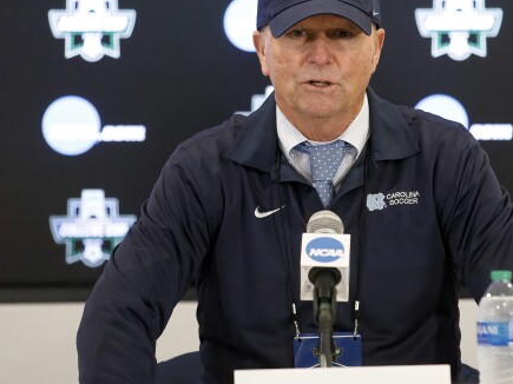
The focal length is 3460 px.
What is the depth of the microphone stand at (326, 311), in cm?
439.5
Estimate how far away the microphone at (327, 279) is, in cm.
442.9
